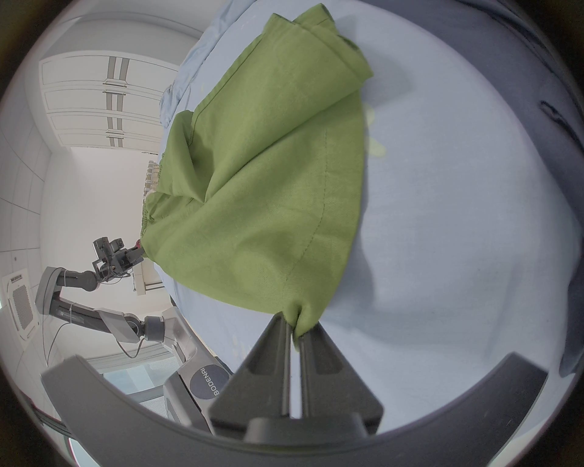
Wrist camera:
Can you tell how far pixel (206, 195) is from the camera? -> approximately 13.6 cm
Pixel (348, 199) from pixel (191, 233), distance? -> approximately 15.1 cm
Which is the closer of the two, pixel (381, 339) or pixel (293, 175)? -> pixel (381, 339)
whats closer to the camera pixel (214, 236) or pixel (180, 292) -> pixel (214, 236)
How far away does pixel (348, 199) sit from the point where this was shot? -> approximately 7.4 cm
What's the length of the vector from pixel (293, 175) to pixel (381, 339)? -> approximately 10.1 cm
